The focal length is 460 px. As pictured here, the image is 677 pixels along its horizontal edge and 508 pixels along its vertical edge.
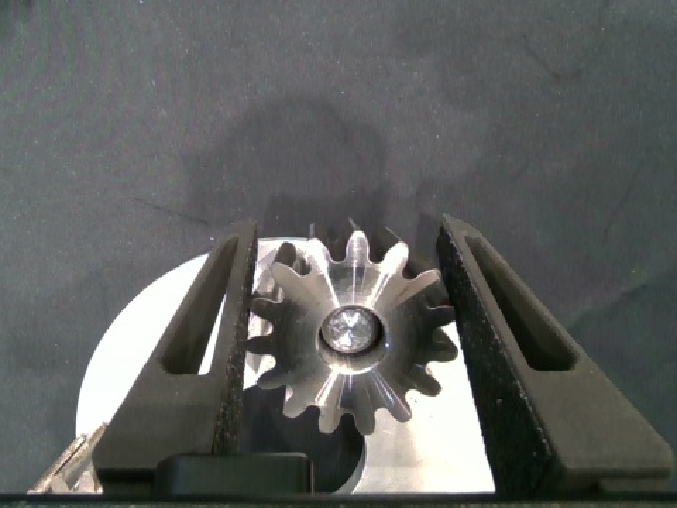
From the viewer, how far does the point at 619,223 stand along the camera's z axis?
0.146m

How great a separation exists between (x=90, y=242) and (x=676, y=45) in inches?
7.22

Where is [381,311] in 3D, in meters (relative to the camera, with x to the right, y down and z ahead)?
(0.009, 0.013, 0.106)

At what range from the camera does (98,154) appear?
135mm

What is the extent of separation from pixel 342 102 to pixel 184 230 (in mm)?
62

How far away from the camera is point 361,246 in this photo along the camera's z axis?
4.12 inches

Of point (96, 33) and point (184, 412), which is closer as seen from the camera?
point (184, 412)

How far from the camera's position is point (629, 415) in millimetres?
72

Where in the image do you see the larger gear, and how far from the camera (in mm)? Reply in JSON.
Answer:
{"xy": [350, 336], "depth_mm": 109}

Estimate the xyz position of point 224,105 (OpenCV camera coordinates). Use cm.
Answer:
(-3.4, -4.4, 13.4)

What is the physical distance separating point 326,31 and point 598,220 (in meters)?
0.100

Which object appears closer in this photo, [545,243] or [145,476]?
[145,476]

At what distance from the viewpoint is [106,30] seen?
0.425 ft

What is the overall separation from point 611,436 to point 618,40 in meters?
0.119

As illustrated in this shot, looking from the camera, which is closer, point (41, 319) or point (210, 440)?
point (210, 440)

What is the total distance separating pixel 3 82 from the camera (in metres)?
0.130

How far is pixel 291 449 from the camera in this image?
0.152m

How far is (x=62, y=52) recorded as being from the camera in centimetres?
13.0
